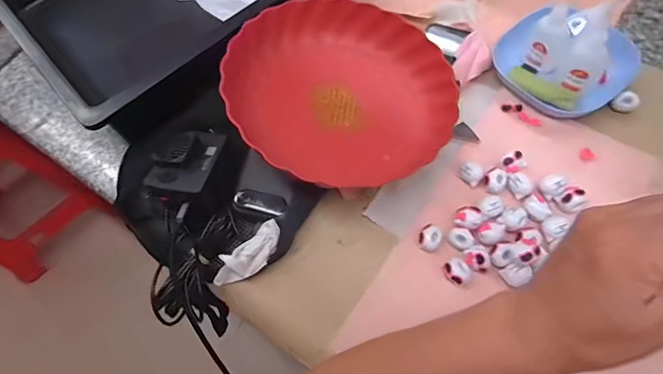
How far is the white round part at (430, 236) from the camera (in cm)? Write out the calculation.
Edge pixels: (430, 223), (430, 252)
Physical span ≈ 2.9 cm
Apparent span = 252 − 223 = 29 px
Focal length ≈ 420 px
Depth = focal length × physical span / apparent span = 420 × 2.9 / 29 = 42.0 cm
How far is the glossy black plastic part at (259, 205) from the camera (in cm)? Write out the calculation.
Edge pixels: (233, 199), (286, 208)
Physical span ≈ 5.7 cm
Apparent span = √((286 − 233)² + (208 − 199)²) = 54 px
Depth = focal length × physical span / apparent span = 420 × 5.7 / 54 = 44.3 cm
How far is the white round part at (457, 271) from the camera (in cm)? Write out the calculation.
Edge pixels: (448, 260), (466, 283)
Physical span ≈ 2.8 cm
Apparent span = √((466 − 448)² + (283 − 260)²) = 29 px
Depth = focal length × physical span / apparent span = 420 × 2.8 / 29 = 40.6 cm
